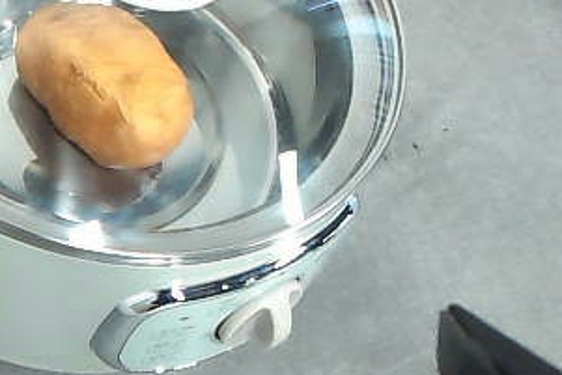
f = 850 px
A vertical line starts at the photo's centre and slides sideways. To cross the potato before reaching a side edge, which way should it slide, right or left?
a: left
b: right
a: left
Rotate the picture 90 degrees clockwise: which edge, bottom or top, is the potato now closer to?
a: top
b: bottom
a: top
